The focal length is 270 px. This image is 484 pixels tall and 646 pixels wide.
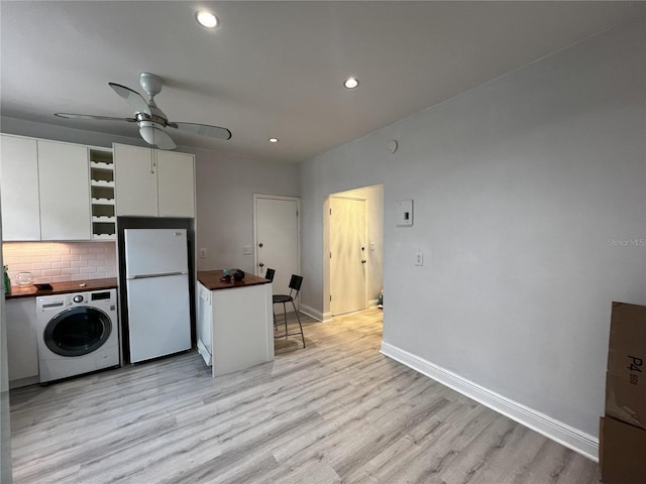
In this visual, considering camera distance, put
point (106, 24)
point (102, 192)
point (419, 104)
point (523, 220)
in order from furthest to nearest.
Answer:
point (102, 192) → point (419, 104) → point (523, 220) → point (106, 24)

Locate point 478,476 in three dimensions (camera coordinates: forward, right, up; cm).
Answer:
(162, 92, -139)

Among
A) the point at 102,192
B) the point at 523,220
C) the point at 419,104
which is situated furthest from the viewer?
the point at 102,192

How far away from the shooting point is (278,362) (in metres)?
2.98

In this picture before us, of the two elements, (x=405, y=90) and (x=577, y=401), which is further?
(x=405, y=90)

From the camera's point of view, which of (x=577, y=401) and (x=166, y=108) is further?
(x=166, y=108)

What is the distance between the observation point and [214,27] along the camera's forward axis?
1.58m

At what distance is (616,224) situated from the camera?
1630 millimetres

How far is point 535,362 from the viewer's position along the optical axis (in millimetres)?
1982

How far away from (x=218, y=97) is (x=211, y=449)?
268 centimetres

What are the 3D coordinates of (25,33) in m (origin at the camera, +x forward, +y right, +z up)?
(1.60, -1.74, 1.22)

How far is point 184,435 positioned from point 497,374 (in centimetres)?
241

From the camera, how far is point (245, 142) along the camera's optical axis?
3.53 m

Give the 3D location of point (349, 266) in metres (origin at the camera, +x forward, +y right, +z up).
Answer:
(4.58, 0.45, -0.41)

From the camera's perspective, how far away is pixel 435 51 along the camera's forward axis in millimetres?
1805

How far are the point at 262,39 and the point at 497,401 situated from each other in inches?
123

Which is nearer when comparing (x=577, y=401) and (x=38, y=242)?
(x=577, y=401)

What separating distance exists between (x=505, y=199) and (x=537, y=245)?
1.35 feet

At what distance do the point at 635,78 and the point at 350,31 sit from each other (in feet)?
5.42

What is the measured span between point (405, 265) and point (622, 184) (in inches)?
65.9

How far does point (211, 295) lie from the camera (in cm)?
266

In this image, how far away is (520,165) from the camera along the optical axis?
202cm

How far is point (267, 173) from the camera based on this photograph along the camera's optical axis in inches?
172
